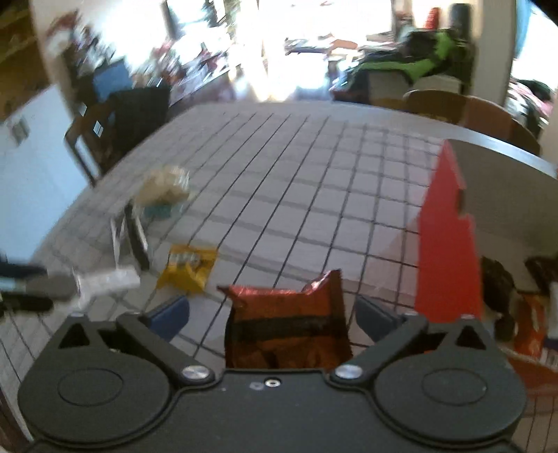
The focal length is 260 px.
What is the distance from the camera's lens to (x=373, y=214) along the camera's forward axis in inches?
11.66

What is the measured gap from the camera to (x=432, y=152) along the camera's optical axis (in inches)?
14.68

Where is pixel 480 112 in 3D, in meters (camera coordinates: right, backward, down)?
(0.574, -0.490, -0.347)

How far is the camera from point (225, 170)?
0.39m

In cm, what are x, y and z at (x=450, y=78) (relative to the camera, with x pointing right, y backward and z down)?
(122.2, -124.2, -110.1)

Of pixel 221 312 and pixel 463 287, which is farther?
pixel 221 312

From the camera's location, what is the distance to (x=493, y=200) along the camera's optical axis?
0.22 metres

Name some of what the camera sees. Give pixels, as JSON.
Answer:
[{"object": "brown snack bag", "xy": [289, 327]}]

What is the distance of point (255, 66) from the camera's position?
3.64m

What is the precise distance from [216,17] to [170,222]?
446.4cm

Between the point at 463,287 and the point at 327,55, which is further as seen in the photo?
the point at 327,55

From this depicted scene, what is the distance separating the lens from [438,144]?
39.1 centimetres

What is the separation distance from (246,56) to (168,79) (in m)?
1.96

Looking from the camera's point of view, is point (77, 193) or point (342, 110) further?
point (77, 193)

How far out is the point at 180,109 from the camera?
8.532 feet

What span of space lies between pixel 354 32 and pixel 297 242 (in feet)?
15.44

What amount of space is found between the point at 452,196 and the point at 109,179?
54.3 centimetres

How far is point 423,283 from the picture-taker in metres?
0.21
